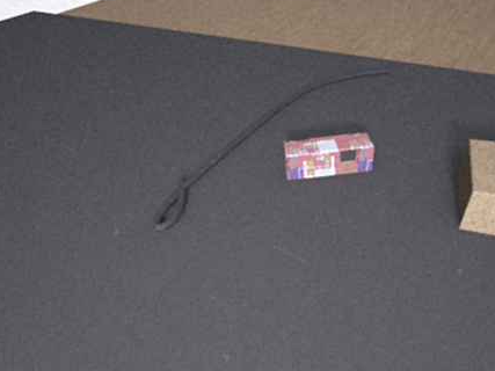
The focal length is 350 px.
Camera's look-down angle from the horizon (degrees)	40
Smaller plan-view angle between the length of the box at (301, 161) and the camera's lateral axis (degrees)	1
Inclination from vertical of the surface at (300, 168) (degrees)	0
